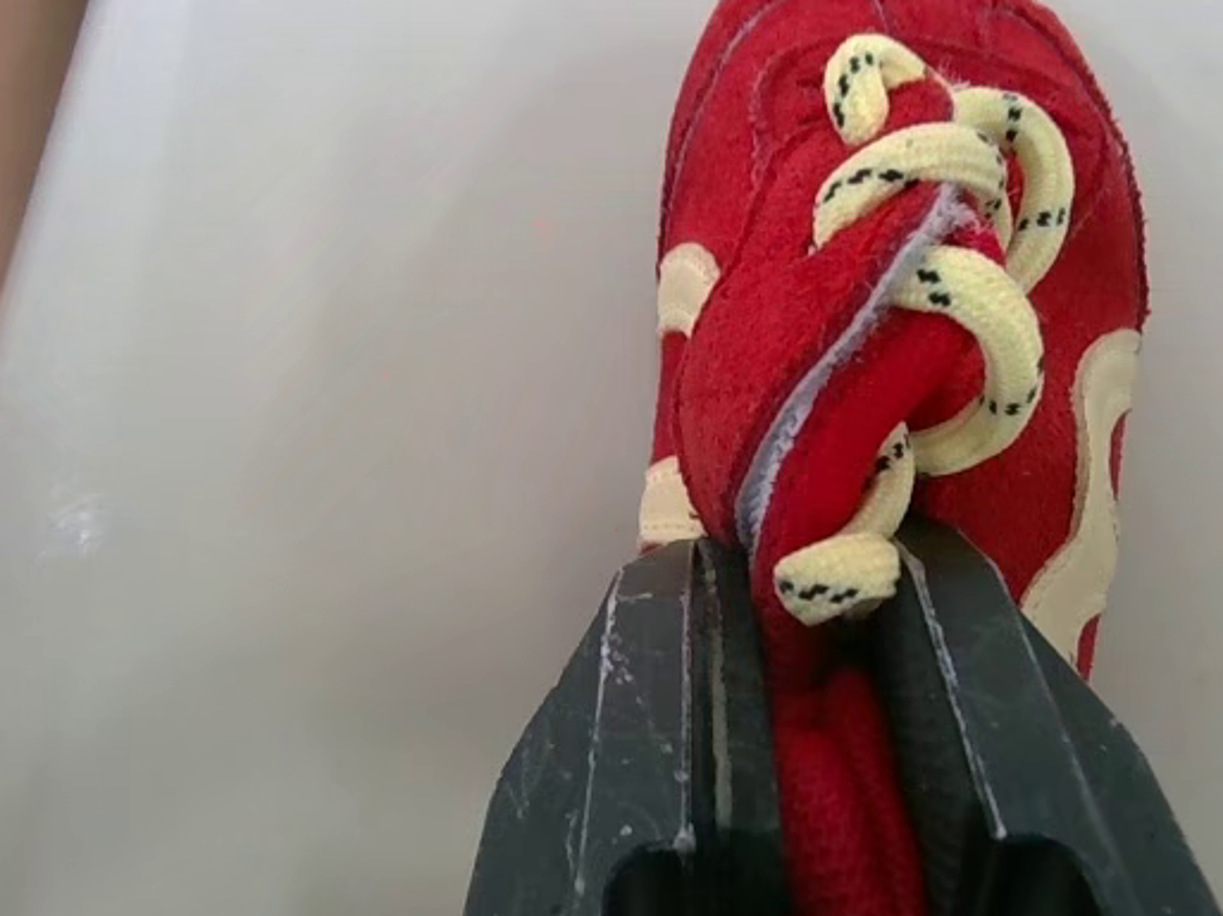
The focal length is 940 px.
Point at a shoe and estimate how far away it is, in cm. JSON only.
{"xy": [902, 289], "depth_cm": 7.2}
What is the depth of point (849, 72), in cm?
8.5
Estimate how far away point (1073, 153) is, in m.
0.10
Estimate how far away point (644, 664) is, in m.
0.07
